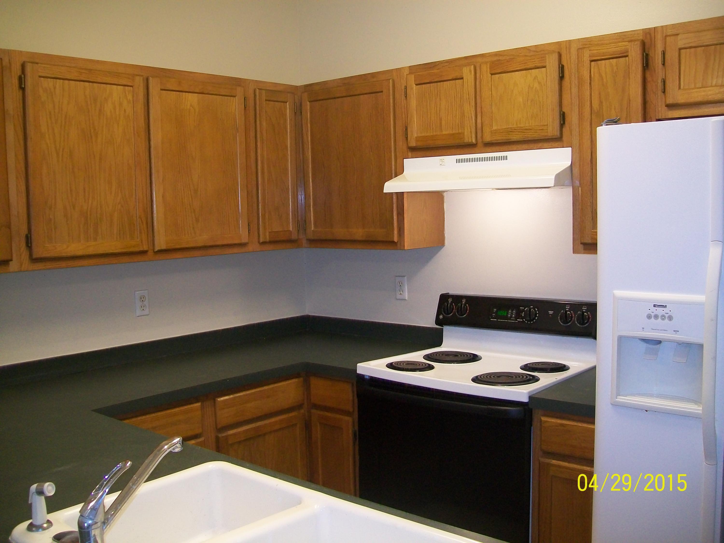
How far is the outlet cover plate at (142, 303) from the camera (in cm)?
317.1
